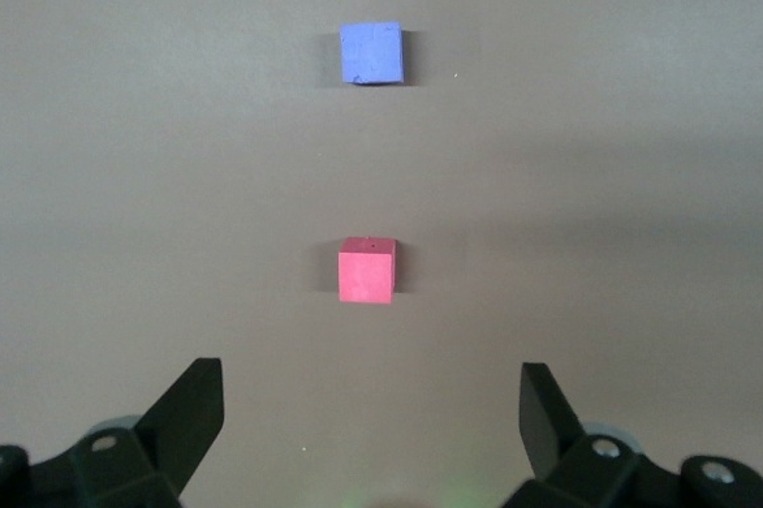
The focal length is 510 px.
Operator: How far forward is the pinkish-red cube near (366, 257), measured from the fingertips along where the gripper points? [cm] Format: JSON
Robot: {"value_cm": 40.0}
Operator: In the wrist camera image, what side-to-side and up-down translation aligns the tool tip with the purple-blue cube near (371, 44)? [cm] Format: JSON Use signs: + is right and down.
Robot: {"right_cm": -2.3, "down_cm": -19.0}
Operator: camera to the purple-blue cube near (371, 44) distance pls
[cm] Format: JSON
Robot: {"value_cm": 51.4}
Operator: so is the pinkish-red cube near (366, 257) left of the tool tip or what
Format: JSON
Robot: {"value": true}
